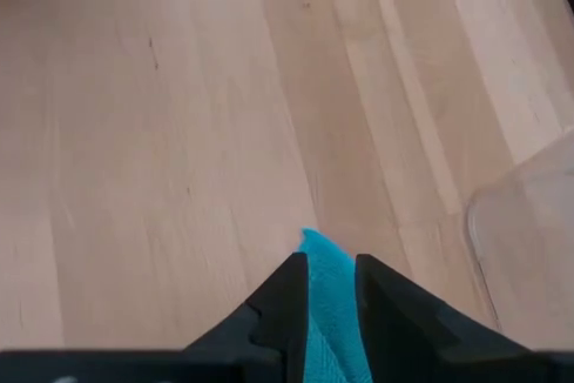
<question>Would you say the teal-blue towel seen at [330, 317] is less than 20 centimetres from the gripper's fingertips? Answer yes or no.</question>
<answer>Yes.</answer>
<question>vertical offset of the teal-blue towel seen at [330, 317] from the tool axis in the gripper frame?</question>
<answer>6.5 centimetres down.</answer>
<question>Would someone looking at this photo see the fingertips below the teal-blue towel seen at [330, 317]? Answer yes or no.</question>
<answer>No.</answer>
